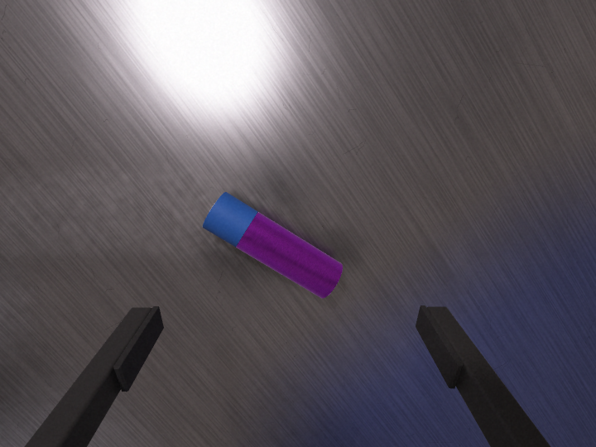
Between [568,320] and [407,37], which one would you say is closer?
[407,37]

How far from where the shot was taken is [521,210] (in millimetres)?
162

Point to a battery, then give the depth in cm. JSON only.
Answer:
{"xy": [273, 245], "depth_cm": 13.4}

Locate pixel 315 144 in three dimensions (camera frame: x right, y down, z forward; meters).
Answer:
(0.009, -0.042, 0.149)

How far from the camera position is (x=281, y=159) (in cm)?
14.9

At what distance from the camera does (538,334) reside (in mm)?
173

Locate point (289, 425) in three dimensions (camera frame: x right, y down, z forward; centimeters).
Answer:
(-0.5, 12.1, 16.9)

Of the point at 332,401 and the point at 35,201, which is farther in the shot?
the point at 332,401

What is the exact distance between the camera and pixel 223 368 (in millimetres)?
162

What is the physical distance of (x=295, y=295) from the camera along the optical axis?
15.9 centimetres

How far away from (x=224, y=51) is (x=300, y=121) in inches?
1.96

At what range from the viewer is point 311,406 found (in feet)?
0.554

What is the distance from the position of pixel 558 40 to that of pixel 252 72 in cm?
16.3

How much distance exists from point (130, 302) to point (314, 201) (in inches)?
4.47

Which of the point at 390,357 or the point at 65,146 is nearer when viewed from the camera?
the point at 65,146

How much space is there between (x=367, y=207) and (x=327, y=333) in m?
0.076

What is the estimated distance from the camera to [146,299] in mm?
154

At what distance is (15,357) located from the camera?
0.153 m
